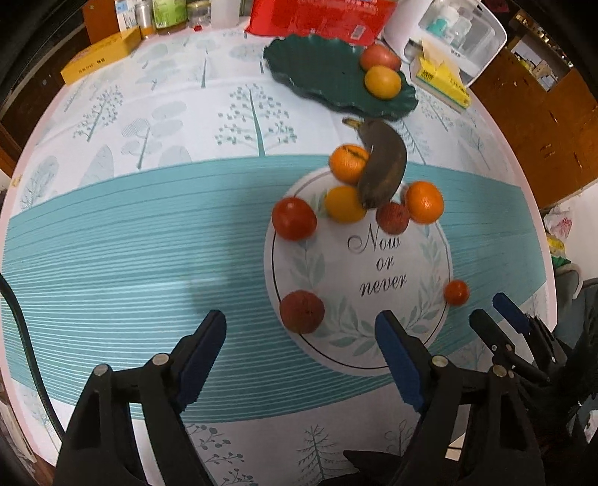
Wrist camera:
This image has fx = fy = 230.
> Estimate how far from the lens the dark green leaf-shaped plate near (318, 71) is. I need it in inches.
~10.2in
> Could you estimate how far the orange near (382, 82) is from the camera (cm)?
~23.6cm
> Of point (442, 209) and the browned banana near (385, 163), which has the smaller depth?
the browned banana near (385, 163)
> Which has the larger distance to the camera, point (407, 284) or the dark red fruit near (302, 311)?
point (407, 284)
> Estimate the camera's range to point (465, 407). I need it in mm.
~178mm
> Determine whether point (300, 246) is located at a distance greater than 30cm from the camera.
no
